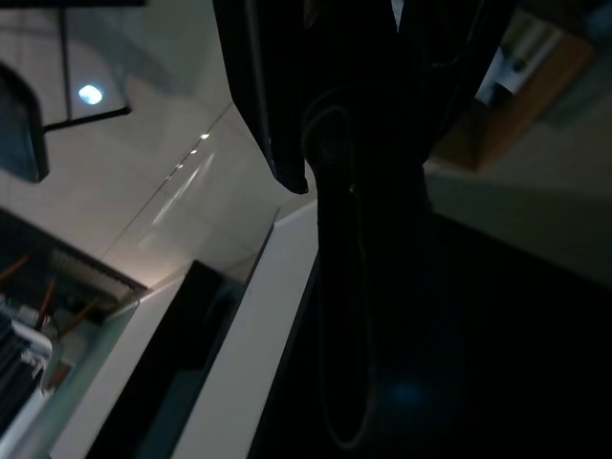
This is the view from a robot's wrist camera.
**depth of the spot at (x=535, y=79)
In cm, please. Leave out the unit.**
69.9

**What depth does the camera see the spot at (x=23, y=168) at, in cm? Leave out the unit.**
92.0

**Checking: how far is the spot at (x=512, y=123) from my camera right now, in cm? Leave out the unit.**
73.1

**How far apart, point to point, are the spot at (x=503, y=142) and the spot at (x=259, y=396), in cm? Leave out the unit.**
73.0

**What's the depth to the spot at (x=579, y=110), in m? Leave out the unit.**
0.816

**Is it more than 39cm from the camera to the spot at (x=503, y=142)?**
yes

